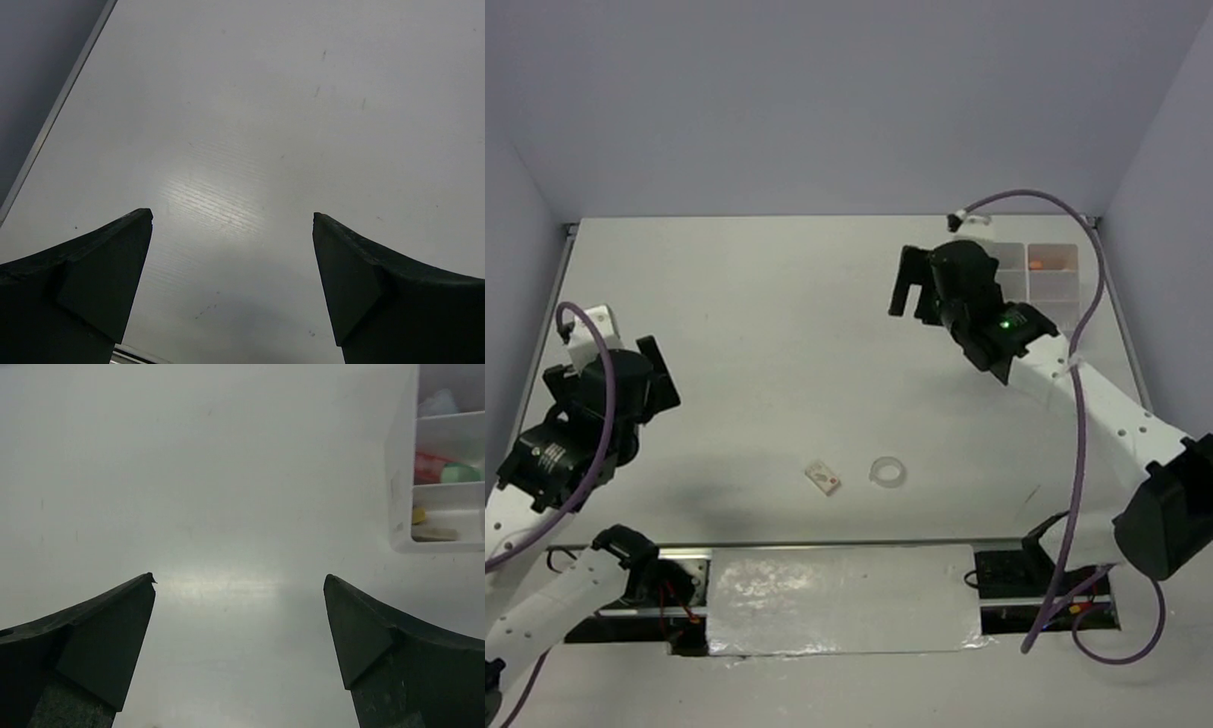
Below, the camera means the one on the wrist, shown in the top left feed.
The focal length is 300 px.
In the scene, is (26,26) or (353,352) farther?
(26,26)

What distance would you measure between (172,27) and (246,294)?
0.361 meters

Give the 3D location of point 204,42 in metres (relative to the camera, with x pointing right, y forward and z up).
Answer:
(-0.052, 0.403, 0.194)

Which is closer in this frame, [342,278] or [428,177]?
[342,278]

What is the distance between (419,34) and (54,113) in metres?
0.510

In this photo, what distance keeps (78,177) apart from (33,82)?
146 millimetres

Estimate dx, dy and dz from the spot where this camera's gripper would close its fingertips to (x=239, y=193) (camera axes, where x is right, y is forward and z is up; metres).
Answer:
(0.003, 0.217, 0.006)

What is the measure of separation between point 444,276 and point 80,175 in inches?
15.13

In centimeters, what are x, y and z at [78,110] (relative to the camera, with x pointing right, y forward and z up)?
(-21.0, 37.8, 9.5)

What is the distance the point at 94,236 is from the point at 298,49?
38.7 cm

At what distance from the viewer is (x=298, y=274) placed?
0.351 meters

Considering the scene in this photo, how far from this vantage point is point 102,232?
0.358 ft

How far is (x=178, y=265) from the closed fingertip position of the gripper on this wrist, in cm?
22.5

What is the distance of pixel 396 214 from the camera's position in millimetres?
369

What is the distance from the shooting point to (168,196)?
36.3 centimetres

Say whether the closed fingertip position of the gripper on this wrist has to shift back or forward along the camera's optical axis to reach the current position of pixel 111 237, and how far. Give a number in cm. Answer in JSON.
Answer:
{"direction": "back", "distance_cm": 4.4}

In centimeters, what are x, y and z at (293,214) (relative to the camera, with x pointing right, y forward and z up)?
(6.3, 36.4, -3.7)

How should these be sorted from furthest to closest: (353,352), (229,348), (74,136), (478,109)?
(478,109) → (74,136) → (229,348) → (353,352)

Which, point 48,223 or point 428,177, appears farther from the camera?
point 428,177

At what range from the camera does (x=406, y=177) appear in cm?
37.8

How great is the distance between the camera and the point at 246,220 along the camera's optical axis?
1.185ft

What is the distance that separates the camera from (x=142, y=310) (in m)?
0.338

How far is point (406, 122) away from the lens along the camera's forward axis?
0.392 meters

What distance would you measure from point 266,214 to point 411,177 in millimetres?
193

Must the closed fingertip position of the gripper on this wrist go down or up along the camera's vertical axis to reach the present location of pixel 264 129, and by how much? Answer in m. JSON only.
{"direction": "up", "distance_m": 0.088}

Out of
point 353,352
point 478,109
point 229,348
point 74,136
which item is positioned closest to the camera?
point 353,352

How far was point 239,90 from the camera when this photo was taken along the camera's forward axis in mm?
392
